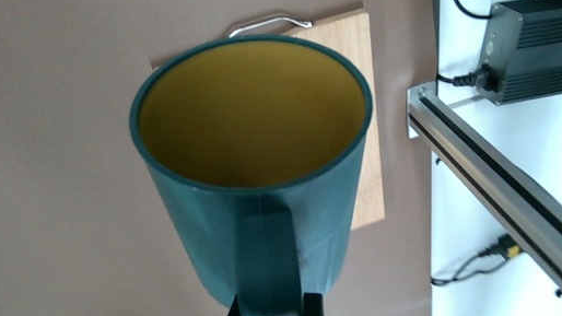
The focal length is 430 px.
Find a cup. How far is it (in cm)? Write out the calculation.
Location: (250, 125)
Opposite edges: (216, 42), (332, 285)
Size in pixels = √((332 - 216)² + (285 - 42)²) = 269 px
Physical size ≈ 11.1 cm
Depth = focal length × physical size / size in pixels = 430 × 11.1 / 269 = 17.7 cm
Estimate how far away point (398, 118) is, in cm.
57.9
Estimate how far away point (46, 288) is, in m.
0.581
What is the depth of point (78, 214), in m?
0.528
